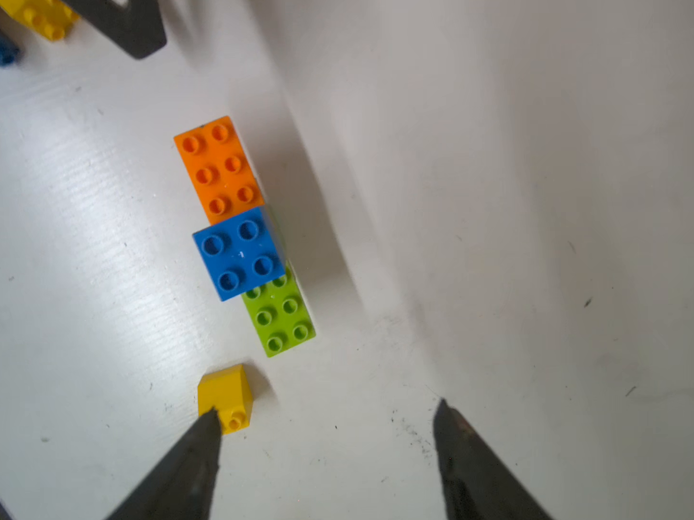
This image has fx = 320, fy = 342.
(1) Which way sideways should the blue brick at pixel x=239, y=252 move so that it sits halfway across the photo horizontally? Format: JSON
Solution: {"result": "right"}
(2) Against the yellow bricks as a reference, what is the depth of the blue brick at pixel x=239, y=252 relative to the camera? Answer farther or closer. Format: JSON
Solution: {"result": "closer"}
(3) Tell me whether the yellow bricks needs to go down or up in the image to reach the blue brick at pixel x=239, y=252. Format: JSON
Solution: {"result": "up"}
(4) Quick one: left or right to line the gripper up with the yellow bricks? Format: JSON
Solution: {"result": "left"}
